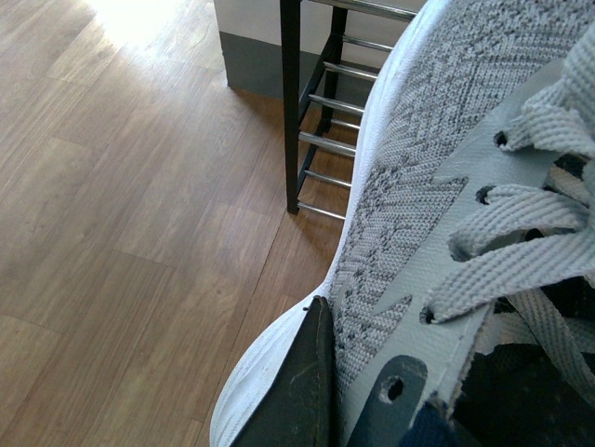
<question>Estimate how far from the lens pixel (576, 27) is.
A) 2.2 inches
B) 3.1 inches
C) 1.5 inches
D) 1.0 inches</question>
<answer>B)</answer>
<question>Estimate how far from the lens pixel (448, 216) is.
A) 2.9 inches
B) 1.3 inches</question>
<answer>A)</answer>
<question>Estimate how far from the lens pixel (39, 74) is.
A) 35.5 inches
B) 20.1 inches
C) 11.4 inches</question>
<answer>A)</answer>
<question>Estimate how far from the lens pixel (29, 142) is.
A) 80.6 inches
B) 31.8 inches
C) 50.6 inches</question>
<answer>B)</answer>
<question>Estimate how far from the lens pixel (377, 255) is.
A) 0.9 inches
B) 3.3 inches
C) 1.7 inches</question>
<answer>B)</answer>
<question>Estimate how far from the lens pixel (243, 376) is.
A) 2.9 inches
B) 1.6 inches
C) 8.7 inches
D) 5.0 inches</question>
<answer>D)</answer>
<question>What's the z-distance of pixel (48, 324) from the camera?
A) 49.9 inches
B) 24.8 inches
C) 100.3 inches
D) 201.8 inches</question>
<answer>B)</answer>
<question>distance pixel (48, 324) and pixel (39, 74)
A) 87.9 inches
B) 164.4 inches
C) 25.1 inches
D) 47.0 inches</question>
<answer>C)</answer>
